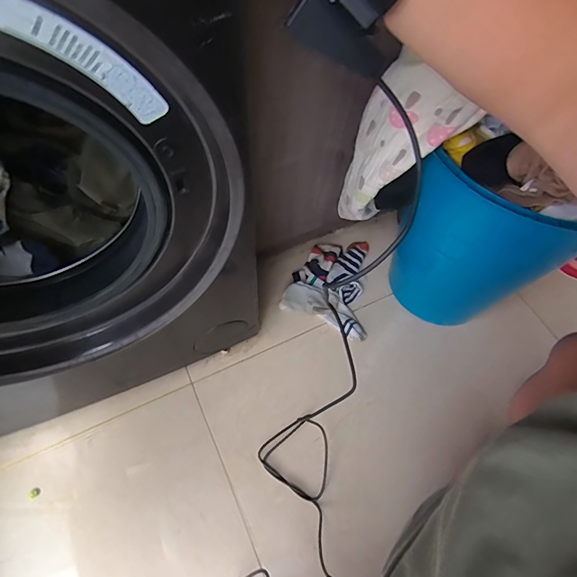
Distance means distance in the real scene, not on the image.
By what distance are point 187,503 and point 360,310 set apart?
52.4 centimetres

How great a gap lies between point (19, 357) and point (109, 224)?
236 millimetres

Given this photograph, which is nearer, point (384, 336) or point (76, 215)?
point (76, 215)

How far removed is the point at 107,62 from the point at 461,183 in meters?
0.437

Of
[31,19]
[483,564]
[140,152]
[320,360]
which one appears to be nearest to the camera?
[483,564]

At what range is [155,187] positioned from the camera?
43.6 cm

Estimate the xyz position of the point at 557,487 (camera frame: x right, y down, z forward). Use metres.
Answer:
(0.153, 0.113, 0.217)

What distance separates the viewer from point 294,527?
2.220 ft

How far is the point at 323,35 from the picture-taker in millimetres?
258

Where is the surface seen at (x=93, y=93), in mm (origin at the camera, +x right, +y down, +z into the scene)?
(-168, -168, 329)

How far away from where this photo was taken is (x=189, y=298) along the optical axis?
60.0 centimetres

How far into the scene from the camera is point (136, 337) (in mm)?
620

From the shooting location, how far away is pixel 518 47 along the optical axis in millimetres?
220

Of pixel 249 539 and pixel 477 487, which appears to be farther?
pixel 249 539

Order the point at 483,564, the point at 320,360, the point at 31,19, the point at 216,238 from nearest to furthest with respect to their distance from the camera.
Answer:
the point at 483,564, the point at 31,19, the point at 216,238, the point at 320,360

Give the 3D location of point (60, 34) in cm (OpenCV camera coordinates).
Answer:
(-17.0, -19.0, 28.4)

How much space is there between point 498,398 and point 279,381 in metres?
0.454

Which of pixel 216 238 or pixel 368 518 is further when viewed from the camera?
pixel 368 518

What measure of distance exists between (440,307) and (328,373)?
0.281 m

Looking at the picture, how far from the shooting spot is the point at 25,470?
69.2 centimetres

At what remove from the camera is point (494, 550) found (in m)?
0.215

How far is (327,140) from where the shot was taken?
69.5cm

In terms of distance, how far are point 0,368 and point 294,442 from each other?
505 millimetres
